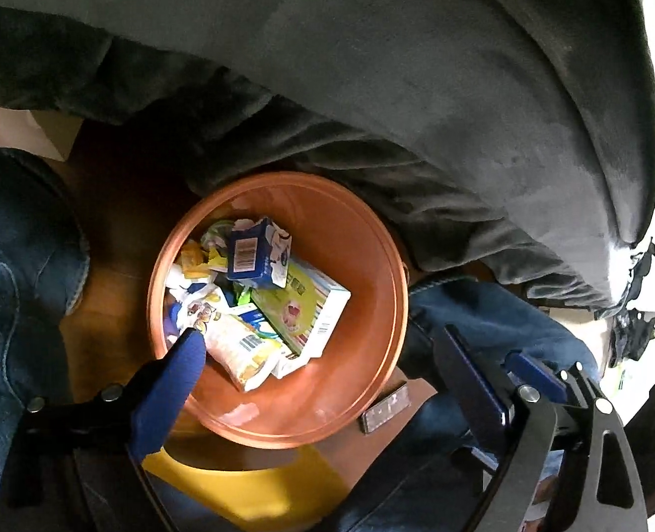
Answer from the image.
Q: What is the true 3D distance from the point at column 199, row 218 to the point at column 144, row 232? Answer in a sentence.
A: They're about 28.3 centimetres apart.
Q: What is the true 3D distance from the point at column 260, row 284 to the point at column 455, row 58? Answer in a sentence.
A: They're about 30.3 centimetres apart.
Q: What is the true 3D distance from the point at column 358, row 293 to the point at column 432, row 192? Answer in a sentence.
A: They're about 15.7 centimetres apart.
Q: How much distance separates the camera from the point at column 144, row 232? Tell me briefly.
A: 40.2 centimetres or so.
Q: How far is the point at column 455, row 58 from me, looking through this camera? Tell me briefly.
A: Approximately 8.6 centimetres.
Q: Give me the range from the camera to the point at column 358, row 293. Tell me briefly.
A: Roughly 35.2 centimetres from the viewpoint.
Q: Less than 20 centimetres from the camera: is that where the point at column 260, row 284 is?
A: No.
